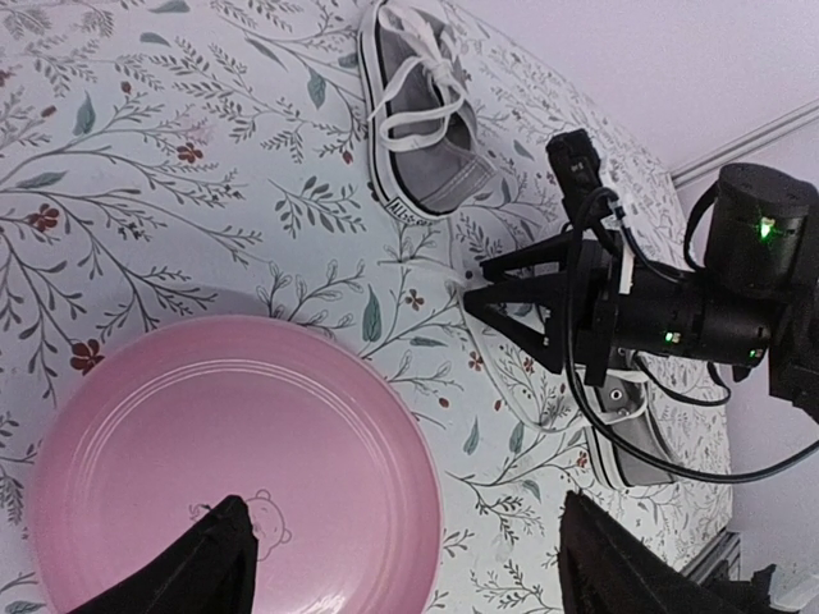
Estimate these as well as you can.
| distance from fingertips to the green light seen at x=767, y=229 | 22 cm |
